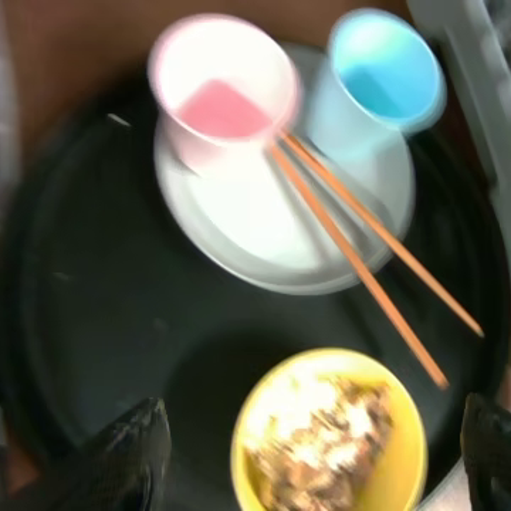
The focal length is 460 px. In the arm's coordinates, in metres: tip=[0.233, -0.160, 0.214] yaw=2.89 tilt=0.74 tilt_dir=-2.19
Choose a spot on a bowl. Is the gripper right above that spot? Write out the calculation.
Bowl: pixel (392, 490)
Where the gripper would land: (208, 380)
Error right in the picture ≈ 0.119 m
Error up in the picture ≈ -0.070 m
Picture right, in the arm's axes = (cos(yaw), sin(yaw)) = (cos(2.89), sin(2.89)) = (-0.969, 0.249)
Picture up, in the arm's axes = (-sin(yaw), cos(yaw)) = (-0.249, -0.969)
Move = error right · picture right + error up · picture up = 0.119 · (-0.969, 0.249) + (-0.070) · (-0.249, -0.969) = (-0.098, 0.097) m
New position = tip + move = (0.233, -0.160) + (-0.098, 0.097) = (0.135, -0.063) m
Distance to move = √((-0.098)² + 0.097²) = 0.138 m
Lined up (within 0.02 m)? 0.138 ≥ 0.02, so no
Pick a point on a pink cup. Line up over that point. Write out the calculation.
Pink cup: pixel (222, 70)
Where the gripper would land: (208, 380)
Error right in the picture ≈ -0.011 m (as if seen from straight overhead; perspective puts the point's pixel right of the landing spot)
Error up in the picture ≈ 0.179 m
Picture right, in the arm's axes = (cos(yaw), sin(yaw)) = (cos(2.89), sin(2.89)) = (-0.969, 0.249)
Picture up, in the arm's axes = (-sin(yaw), cos(yaw)) = (-0.249, -0.969)
Move = error right · picture right + error up · picture up = -0.011 · (-0.969, 0.249) + 0.179 · (-0.249, -0.969) = (-0.034, -0.176) m
New position = tip + move = (0.233, -0.160) + (-0.034, -0.176) = (0.199, -0.336) m
Distance to move = √((-0.034)² + (-0.176)²) = 0.179 m
Lined up before moving (within 0.02 m)? 0.179 ≥ 0.02, so no
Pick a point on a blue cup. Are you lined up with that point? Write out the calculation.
Blue cup: pixel (385, 70)
Where the gripper would land: (208, 380)
Error right in the picture ≈ 0.098 m
Error up in the picture ≈ 0.206 m
Picture right, in the arm's axes = (cos(yaw), sin(yaw)) = (cos(2.89), sin(2.89)) = (-0.969, 0.249)
Picture up, in the arm's axes = (-sin(yaw), cos(yaw)) = (-0.249, -0.969)
Move = error right · picture right + error up · picture up = 0.098 · (-0.969, 0.249) + 0.206 · (-0.249, -0.969) = (-0.146, -0.175) m
New position = tip + move = (0.233, -0.160) + (-0.146, -0.175) = (0.087, -0.335) m
Distance to move = √((-0.146)² + (-0.175)²) = 0.228 m
Lined up (within 0.02 m)? 0.228 ≥ 0.02, so no
